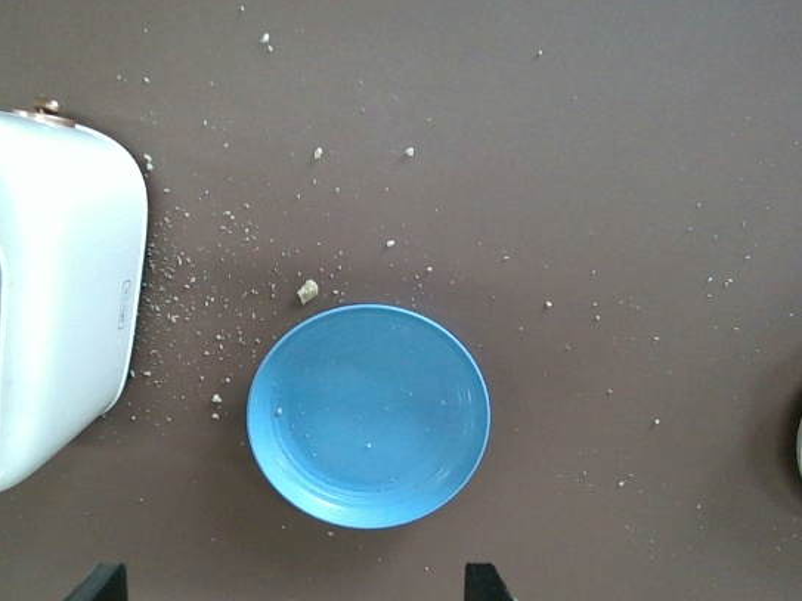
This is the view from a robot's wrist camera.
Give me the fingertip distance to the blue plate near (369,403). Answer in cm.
That's about 31.8 centimetres.

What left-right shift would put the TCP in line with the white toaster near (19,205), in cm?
Looks like 14.9 centimetres to the left.

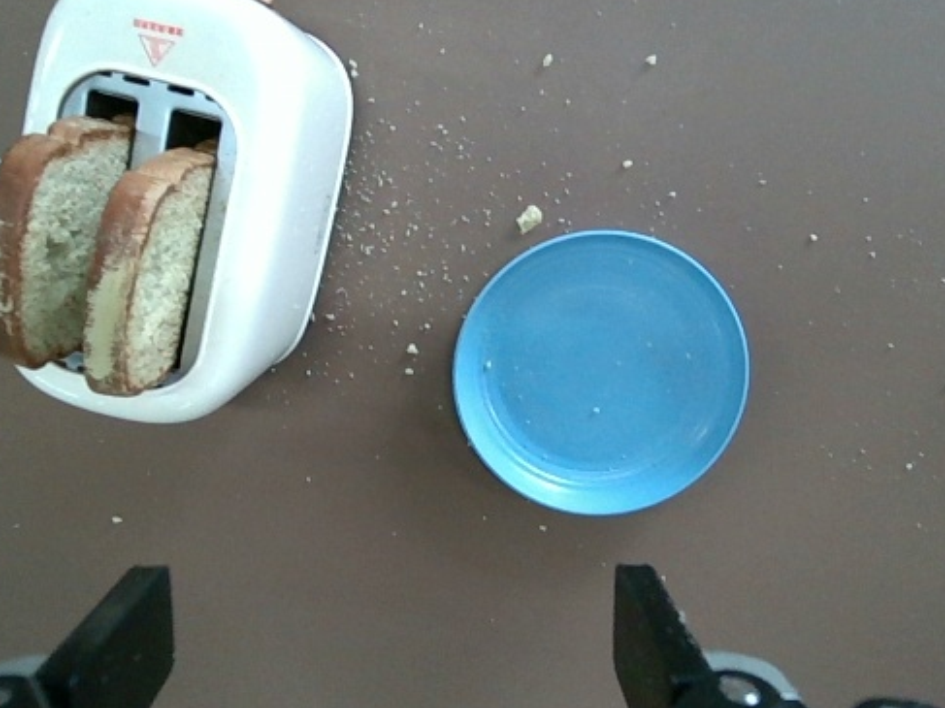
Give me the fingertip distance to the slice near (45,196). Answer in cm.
That's about 22.8 centimetres.

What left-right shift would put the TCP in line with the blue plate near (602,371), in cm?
Looks like 12.0 centimetres to the right.

